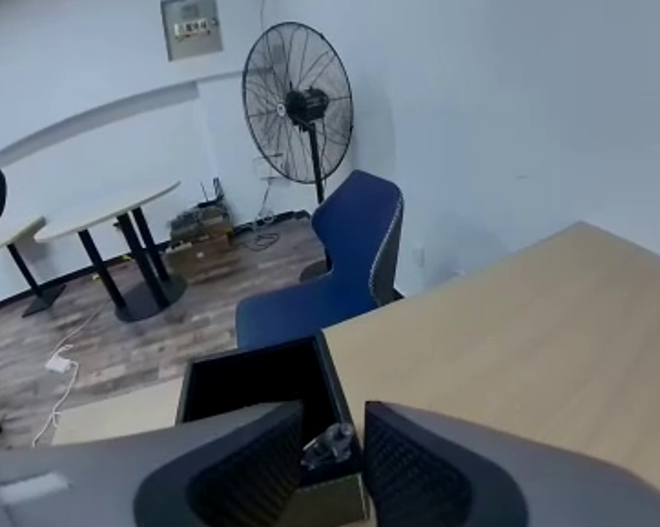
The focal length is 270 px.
> The surface at (x=243, y=61) is how far from the camera in centimetres? Number only.
202.0
> What's the depth of the surface at (x=520, y=57) in this frame in centimetres? Number only.
50.0
> depth of the surface at (x=166, y=90)
Give it in centimetres. Number only.
194.5
> Which is further into the scene, the surface at (x=341, y=327) or the surface at (x=99, y=389)?
surface at (x=99, y=389)
> Which object, the surface at (x=385, y=329) or the surface at (x=556, y=409), has more distance to the camera?
surface at (x=385, y=329)
> What is the direct line distance between the surface at (x=166, y=90) and the surface at (x=556, y=409) in centimetres? Number only.
287.0
